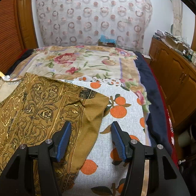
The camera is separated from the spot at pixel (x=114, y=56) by 92.2 centimetres.
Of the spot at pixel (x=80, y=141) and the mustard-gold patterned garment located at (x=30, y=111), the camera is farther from the mustard-gold patterned garment located at (x=30, y=111).
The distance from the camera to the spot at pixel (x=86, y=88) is 15.3 centimetres.
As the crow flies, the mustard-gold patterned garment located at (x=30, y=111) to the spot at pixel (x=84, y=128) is 10.2 centimetres.
